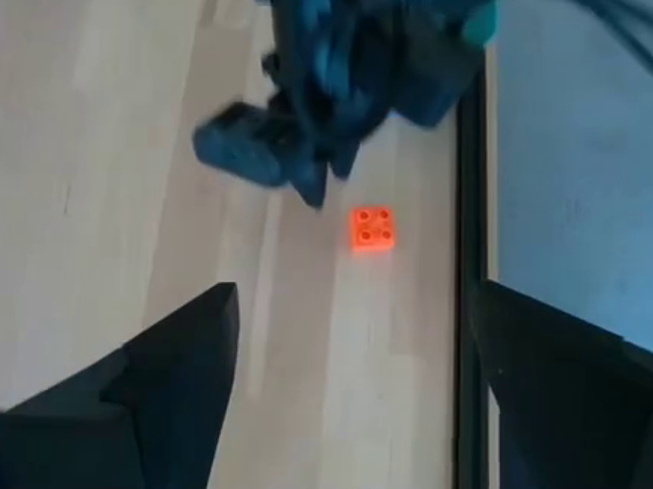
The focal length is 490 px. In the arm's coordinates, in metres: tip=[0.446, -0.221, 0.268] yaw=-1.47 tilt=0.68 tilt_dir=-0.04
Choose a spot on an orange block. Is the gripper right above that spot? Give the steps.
Orange block: pixel (370, 218)
Where the gripper would land: (284, 363)
Gap right in the picture ~ 0.065 m
Gap up in the picture ~ 0.111 m
Picture right, in the arm's axes = (cos(yaw), sin(yaw)) = (cos(-1.47), sin(-1.47)) = (0.101, -0.995)
Picture up, in the arm's axes = (-sin(yaw), cos(yaw)) = (0.995, 0.101)
Move = gap right * picture right + gap up * picture up = 0.065 * (0.101, -0.995) + 0.111 * (0.995, 0.101) = (0.117, -0.053) m
Target = tip + move = (0.446, -0.221) + (0.117, -0.053) = (0.563, -0.274) m
Length of the move = sqrt(0.117**2 + (-0.053)**2) = 0.128 m
Lined up (within 0.02 m)? 0.128 >= 0.02, so no
